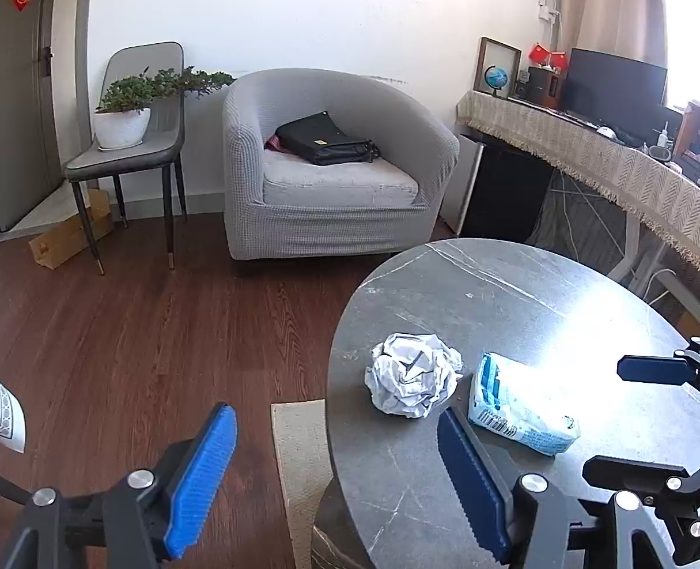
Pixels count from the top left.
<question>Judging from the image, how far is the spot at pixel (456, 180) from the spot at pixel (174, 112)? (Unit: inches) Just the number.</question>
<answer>50.4</answer>
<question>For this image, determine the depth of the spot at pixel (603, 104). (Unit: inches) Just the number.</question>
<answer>45.1</answer>
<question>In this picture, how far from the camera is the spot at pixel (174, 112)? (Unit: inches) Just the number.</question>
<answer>44.8</answer>
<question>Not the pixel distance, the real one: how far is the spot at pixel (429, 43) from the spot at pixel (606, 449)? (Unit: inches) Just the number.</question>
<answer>66.2</answer>
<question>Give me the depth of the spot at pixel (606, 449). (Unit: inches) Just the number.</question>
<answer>7.1</answer>
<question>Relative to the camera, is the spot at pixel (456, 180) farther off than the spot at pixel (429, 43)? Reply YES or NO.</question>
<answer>YES</answer>
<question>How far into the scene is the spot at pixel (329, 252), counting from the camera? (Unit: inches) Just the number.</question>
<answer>44.0</answer>
